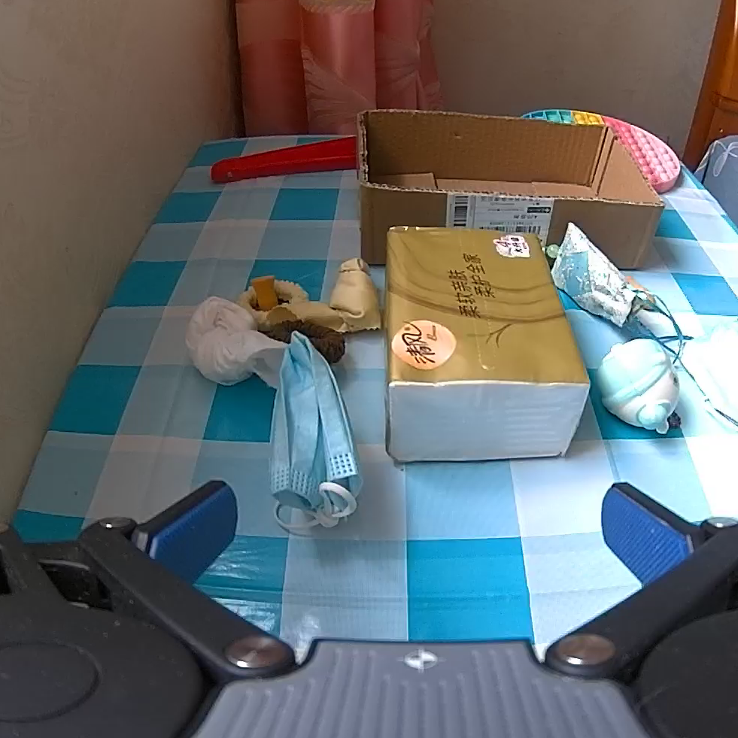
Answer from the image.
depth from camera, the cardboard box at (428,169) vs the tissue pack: farther
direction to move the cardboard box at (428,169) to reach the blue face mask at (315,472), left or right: left
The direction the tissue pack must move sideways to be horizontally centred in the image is left.
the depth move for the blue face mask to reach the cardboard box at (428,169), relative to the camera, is farther
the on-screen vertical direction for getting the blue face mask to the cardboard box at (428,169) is up
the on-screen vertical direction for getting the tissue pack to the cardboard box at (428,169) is up
